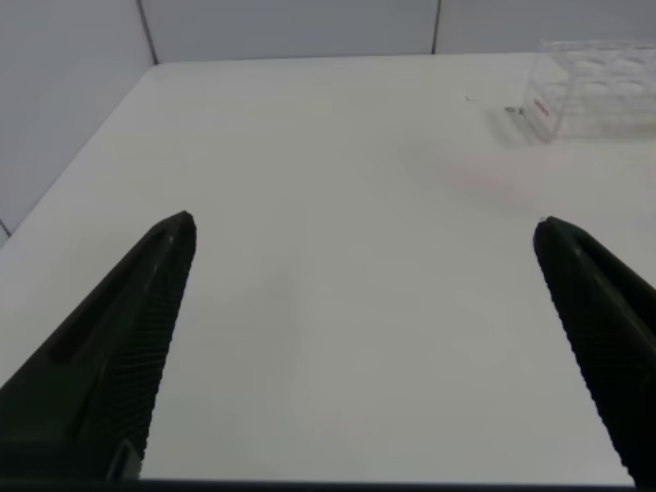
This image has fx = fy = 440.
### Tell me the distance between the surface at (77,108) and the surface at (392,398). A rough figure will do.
41 centimeters

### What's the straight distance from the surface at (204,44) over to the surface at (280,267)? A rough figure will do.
43 centimeters

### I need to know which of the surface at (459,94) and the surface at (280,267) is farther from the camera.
the surface at (459,94)

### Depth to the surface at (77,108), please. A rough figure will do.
44 centimeters

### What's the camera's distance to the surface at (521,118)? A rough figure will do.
47 centimeters

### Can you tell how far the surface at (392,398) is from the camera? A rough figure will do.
25 centimeters

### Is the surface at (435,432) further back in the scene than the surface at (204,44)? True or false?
false

